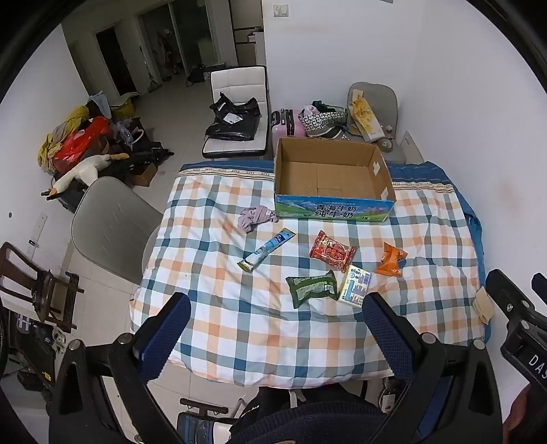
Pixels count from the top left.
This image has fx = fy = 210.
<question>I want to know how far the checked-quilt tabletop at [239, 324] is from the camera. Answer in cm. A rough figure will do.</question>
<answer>47 cm</answer>
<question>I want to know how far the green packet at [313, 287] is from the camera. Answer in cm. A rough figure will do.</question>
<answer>48 cm</answer>
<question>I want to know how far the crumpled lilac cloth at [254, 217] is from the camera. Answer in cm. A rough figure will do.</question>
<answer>61 cm</answer>
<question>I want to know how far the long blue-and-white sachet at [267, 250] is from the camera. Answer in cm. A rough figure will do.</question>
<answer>55 cm</answer>
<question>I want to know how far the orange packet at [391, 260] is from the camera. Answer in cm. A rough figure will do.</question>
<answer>50 cm</answer>
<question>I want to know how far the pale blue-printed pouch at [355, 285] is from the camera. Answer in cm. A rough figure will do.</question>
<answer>48 cm</answer>
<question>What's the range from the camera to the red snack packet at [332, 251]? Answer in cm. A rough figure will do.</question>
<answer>54 cm</answer>
